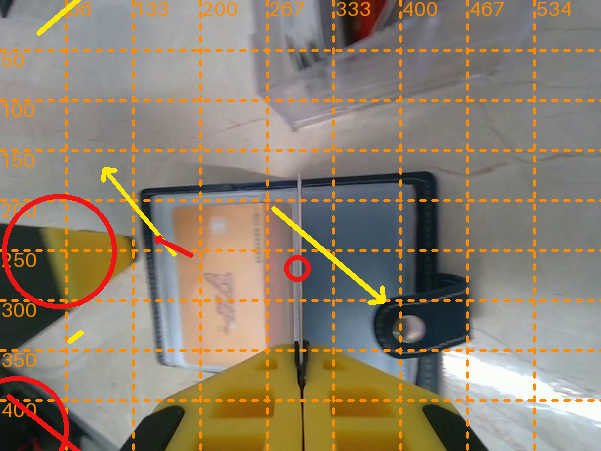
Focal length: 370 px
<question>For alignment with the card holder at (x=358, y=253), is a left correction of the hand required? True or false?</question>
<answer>False</answer>
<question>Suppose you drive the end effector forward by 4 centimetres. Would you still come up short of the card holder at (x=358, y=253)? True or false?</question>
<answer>True</answer>
